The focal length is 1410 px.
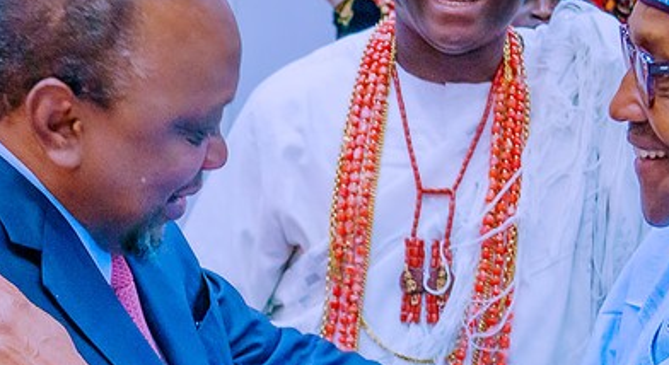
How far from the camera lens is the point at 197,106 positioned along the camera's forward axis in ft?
6.44

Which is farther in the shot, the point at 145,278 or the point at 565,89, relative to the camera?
the point at 565,89

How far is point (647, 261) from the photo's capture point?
2.46 m

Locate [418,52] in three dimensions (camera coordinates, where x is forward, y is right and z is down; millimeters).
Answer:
(3438, 205, -317)

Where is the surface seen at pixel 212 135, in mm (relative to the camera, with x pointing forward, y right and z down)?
(2036, -176, -68)

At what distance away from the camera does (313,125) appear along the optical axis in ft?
11.1

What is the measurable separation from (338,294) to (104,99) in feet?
4.82

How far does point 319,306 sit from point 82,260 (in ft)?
4.59

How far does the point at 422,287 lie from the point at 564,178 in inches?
16.9

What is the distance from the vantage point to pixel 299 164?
11.1 ft

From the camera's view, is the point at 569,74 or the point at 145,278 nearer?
the point at 145,278

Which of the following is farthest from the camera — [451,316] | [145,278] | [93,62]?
[451,316]

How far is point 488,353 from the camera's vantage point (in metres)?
3.27

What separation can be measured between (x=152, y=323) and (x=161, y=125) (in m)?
0.41

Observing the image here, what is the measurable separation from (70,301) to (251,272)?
1494mm

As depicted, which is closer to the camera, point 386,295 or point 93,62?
point 93,62

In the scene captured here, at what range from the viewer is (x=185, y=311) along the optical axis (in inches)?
90.3

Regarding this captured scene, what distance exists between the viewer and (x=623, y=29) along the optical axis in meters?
2.24

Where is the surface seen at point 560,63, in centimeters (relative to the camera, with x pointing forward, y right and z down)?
(346, 55, -29)

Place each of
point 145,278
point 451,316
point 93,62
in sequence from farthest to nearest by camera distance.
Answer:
1. point 451,316
2. point 145,278
3. point 93,62

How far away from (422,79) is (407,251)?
0.45 m

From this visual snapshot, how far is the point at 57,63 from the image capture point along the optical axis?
1.88 m

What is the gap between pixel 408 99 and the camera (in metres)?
3.44
